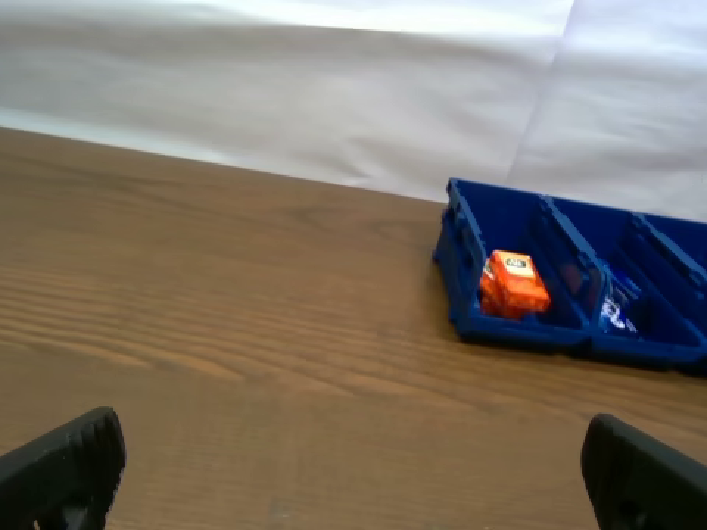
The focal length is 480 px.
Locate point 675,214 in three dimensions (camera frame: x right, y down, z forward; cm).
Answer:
(41.3, -6.5, 61.7)

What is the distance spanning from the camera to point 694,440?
349mm

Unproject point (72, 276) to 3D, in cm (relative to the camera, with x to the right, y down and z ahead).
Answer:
(-22.0, 0.9, 36.7)

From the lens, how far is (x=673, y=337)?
40.8cm

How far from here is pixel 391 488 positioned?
0.882 ft

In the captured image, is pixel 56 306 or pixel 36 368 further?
pixel 56 306

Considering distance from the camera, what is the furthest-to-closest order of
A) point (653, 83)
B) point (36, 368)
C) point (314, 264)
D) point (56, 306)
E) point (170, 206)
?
point (653, 83), point (170, 206), point (314, 264), point (56, 306), point (36, 368)

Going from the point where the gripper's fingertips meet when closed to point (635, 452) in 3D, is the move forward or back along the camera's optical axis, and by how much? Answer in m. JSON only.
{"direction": "back", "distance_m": 0.019}

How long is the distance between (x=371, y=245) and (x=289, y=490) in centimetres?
28.6

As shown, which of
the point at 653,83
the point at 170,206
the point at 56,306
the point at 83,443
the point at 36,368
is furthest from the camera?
the point at 653,83

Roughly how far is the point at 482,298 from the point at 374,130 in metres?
0.260

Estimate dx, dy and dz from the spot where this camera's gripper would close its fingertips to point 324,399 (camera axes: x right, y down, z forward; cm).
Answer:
(-1.7, 5.2, 21.7)

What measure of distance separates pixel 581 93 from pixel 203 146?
44.2 cm

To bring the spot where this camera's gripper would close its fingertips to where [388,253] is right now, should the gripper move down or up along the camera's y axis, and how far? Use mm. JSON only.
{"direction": "up", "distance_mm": 47}

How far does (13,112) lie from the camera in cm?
56.6

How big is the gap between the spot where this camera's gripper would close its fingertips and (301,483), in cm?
18.6

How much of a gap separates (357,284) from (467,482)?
0.647ft

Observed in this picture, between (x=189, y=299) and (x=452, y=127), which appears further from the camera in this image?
(x=452, y=127)

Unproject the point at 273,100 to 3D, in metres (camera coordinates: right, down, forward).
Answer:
(-0.093, -0.190, 0.549)

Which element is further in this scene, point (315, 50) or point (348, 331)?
point (315, 50)

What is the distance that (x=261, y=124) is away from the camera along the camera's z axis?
1.848 ft

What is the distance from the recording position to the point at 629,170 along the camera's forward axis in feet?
1.921

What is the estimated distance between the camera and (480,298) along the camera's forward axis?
40.4 cm

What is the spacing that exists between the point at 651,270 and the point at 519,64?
0.255 metres

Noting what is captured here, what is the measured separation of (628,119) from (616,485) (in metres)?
0.583

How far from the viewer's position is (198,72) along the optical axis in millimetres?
536

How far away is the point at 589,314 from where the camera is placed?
37.0cm
